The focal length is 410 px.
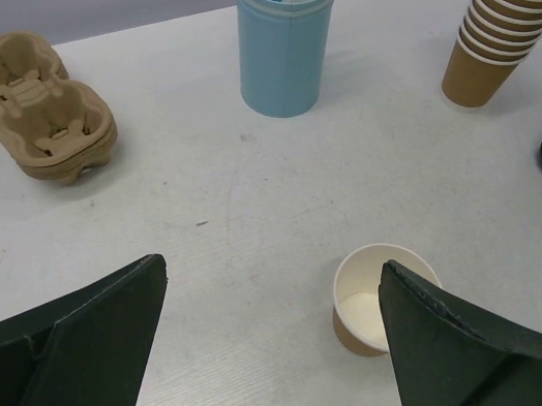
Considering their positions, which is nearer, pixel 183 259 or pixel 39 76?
pixel 183 259

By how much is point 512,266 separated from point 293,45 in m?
0.33

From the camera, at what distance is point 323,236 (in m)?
0.44

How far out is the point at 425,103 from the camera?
21.44 inches

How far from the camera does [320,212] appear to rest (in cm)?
45.2

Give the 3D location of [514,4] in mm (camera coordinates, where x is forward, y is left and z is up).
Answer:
(404, -245, 199)

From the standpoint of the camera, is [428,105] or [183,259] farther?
[428,105]

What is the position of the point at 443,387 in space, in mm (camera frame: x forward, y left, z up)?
(86, -38, -41)

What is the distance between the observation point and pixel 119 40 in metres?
0.59

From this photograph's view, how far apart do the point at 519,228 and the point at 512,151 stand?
115 millimetres

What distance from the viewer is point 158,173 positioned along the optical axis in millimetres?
474

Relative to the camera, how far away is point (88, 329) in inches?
3.67

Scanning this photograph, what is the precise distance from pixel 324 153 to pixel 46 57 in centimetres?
33.6

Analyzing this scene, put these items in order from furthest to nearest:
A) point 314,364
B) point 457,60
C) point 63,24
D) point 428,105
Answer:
point 63,24, point 428,105, point 457,60, point 314,364

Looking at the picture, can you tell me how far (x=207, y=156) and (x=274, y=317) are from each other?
20.9 centimetres

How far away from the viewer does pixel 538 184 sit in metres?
0.48

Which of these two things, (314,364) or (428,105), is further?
(428,105)

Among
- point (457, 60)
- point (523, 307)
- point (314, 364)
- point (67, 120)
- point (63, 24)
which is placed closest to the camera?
point (314, 364)

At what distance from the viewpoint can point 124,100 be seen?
0.53 meters

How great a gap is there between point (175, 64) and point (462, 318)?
55.7 centimetres

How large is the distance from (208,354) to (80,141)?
9.75 inches

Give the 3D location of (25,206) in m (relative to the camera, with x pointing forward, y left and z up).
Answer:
(0.447, 0.267, -0.004)

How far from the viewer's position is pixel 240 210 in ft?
1.48
